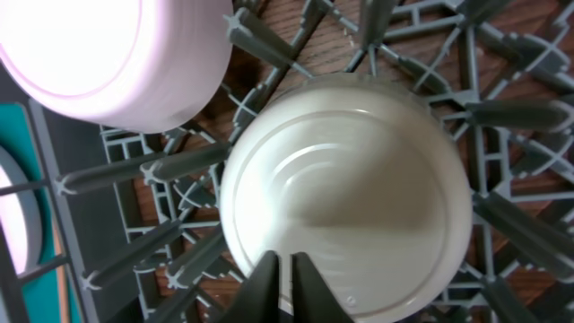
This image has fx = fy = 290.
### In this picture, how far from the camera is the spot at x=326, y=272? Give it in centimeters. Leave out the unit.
11

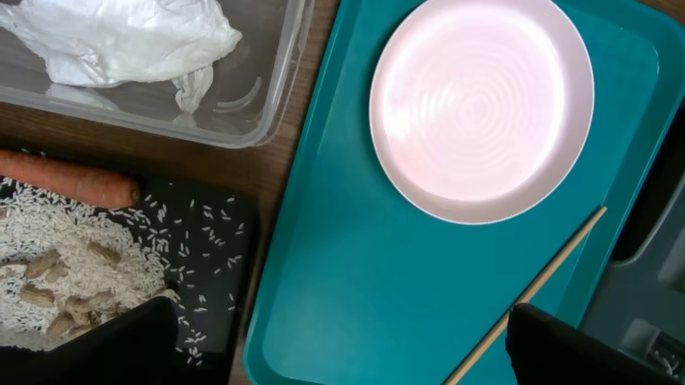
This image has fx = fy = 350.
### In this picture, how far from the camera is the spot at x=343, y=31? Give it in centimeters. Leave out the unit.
26

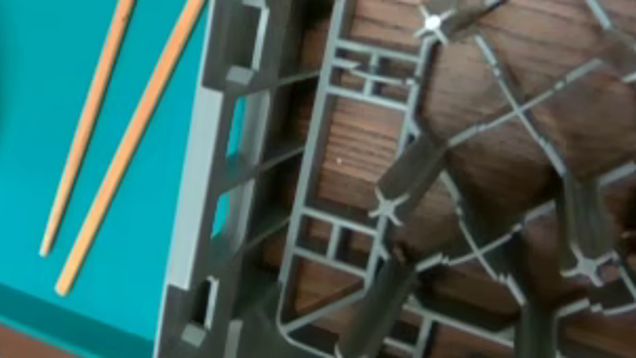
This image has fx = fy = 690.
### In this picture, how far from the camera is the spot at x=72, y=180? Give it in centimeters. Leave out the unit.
34

